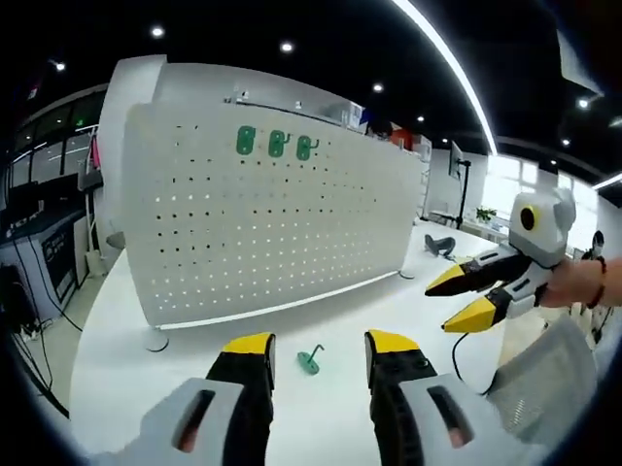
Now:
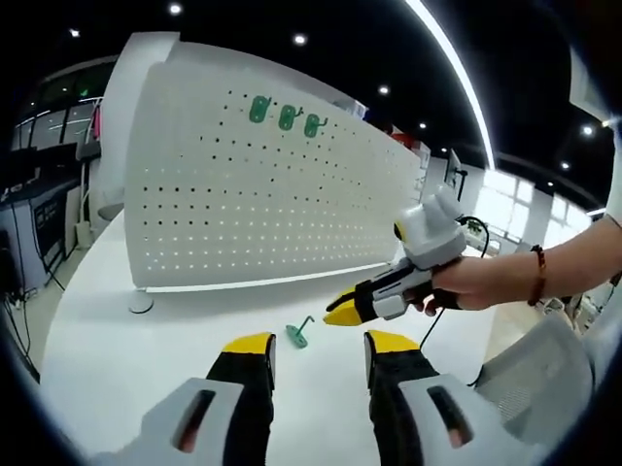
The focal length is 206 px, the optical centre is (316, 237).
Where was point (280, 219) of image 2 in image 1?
[283, 248]
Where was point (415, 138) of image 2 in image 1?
[414, 132]
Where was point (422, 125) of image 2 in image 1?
[420, 119]
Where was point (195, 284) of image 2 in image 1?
[207, 318]
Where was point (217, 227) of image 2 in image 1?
[220, 264]
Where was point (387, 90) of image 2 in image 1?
[381, 88]
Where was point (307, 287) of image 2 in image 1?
[317, 309]
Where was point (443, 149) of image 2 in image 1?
[444, 140]
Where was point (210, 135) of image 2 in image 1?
[199, 174]
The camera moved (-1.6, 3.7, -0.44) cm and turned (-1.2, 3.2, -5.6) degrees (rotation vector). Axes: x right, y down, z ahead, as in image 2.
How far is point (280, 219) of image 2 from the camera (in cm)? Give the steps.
Same point in image 1: (283, 248)
Lens distortion: small
Without the rotation = (283, 248) rotated by (1.2, -3.2, 5.6) degrees = (270, 240)
Parallax in y = 240 - 219 = 21 px
Pixels from centre = 240 - 237 = 3 px
Depth = (focal length × move down - pixels from centre × move ahead) / parallax = (206 × 3.7 - 3 × (-0.44)) / 21 = (762.2 - (-1.32)) / 21 = 763.52 / 21 = 36.4 cm
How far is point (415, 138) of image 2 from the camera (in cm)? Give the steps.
Same point in image 1: (414, 132)
Lens distortion: too large to triangulate
Depth ≈ 425.8 cm
